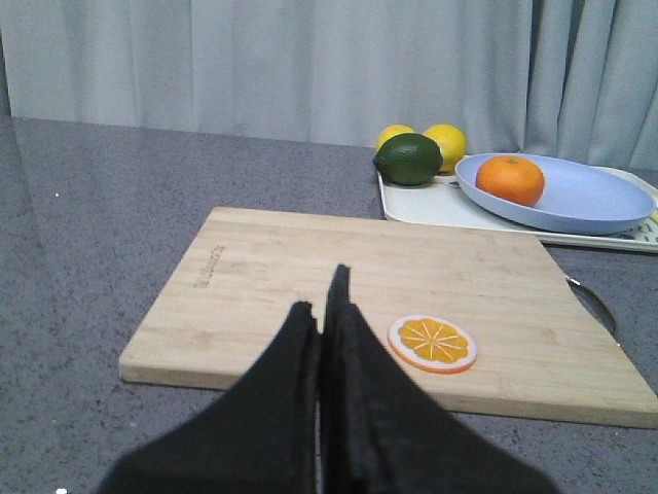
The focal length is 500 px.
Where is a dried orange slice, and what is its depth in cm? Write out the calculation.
Location: (432, 343)
Edges: (388, 332), (476, 356)
Span in pixels = sqrt((476 - 388)^2 + (356 - 332)^2) = 91 px
Actual span ≈ 5.8 cm
Distance from the camera = focal length * actual span / span in pixels = 500 * 5.8 / 91 = 31.9 cm
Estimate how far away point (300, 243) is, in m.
0.457
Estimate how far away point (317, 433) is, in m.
0.113
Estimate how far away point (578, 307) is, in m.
0.398
